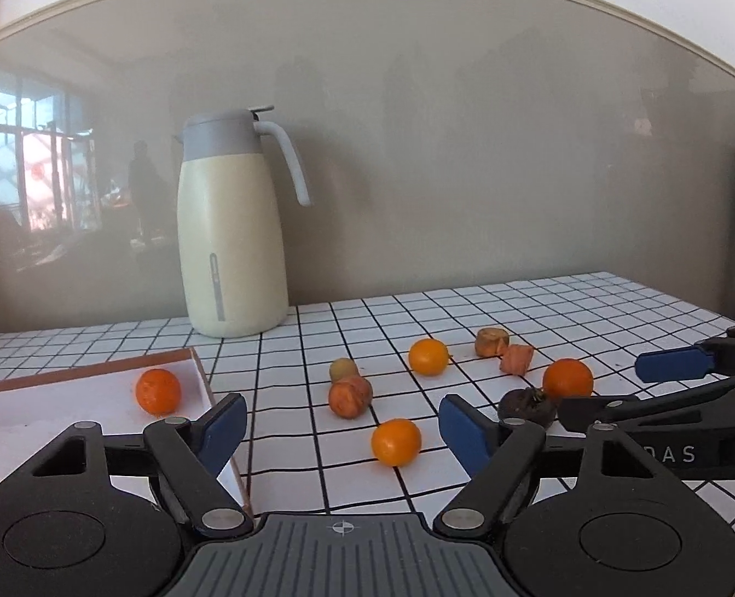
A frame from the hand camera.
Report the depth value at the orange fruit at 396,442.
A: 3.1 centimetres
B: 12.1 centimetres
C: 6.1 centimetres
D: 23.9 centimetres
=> D
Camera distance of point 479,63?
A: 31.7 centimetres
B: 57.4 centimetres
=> B
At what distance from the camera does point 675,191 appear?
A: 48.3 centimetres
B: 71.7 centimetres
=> B
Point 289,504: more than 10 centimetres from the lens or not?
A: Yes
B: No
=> A
